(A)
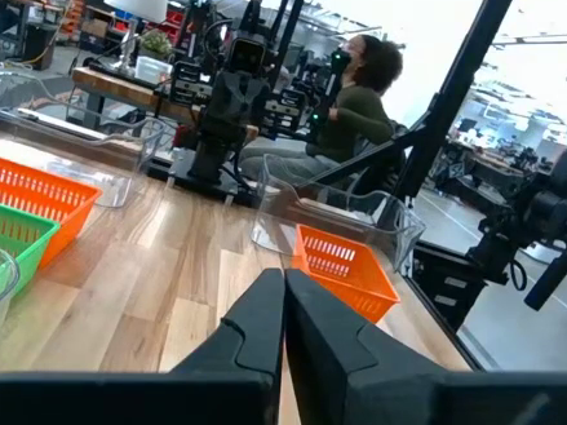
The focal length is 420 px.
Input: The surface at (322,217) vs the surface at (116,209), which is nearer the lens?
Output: the surface at (116,209)
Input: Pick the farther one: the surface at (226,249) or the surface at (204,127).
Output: the surface at (204,127)
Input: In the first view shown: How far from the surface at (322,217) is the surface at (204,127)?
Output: about 24.8 centimeters
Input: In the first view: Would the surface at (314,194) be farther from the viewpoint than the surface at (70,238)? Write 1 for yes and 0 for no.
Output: 1
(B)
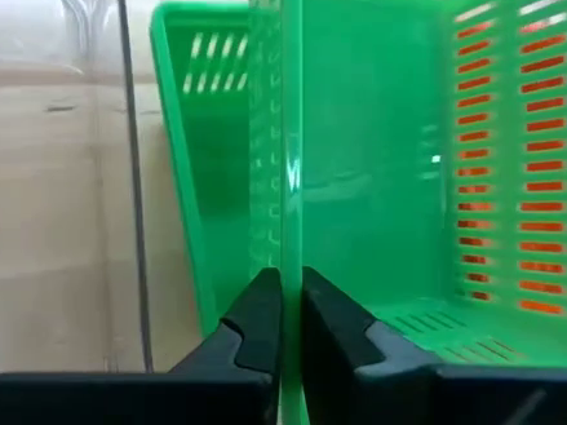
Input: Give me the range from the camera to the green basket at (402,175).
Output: about 19.5 centimeters
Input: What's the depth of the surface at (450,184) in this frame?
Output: about 20.3 centimeters
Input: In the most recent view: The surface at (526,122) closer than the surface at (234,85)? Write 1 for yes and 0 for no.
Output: 1
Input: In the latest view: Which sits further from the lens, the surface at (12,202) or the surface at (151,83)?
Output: the surface at (151,83)
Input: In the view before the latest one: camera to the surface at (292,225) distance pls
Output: about 71.7 centimeters
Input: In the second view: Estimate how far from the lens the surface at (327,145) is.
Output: about 18.1 centimeters
